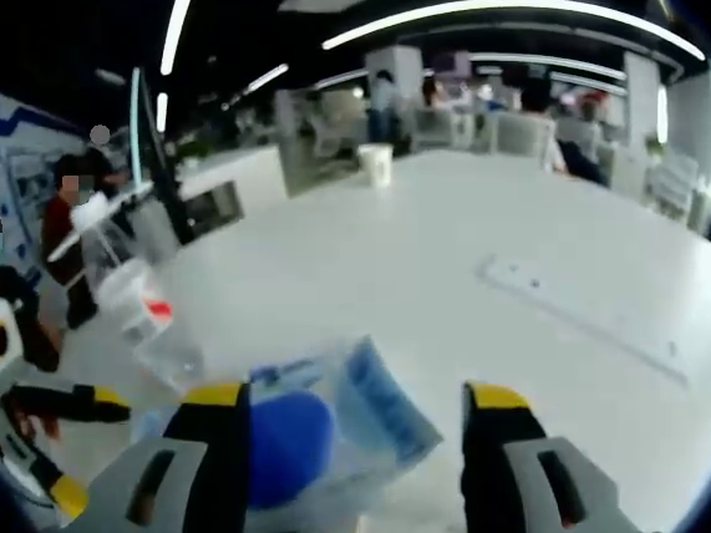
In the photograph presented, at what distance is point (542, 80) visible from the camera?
1.669 meters

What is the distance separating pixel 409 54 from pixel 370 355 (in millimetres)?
4206

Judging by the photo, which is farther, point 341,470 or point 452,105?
point 452,105

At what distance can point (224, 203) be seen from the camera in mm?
1829

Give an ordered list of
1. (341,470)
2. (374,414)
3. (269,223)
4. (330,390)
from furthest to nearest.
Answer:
1. (269,223)
2. (330,390)
3. (374,414)
4. (341,470)

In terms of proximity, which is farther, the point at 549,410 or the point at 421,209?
the point at 421,209

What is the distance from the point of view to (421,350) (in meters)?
0.199

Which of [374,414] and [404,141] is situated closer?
[374,414]

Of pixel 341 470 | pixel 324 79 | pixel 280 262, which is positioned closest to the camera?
pixel 341 470

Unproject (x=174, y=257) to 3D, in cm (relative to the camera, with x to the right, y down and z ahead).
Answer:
(-34.5, -1.9, 42.4)

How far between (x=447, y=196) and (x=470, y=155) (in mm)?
441

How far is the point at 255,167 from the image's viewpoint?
5.570 feet

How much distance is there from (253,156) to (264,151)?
0.300ft

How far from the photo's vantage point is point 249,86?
10.832 feet

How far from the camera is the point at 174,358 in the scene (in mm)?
174

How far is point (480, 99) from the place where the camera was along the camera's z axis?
253.8 cm

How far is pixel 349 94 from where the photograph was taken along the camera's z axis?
330.0 centimetres

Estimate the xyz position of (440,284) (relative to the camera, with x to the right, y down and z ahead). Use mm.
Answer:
(86, 18, 262)

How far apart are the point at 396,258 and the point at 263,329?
0.559 feet

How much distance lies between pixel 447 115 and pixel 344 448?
2.673m

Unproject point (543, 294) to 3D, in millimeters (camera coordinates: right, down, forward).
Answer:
(192, 28, 221)

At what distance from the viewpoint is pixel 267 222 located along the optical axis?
18.76 inches

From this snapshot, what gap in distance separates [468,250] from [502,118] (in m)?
1.564
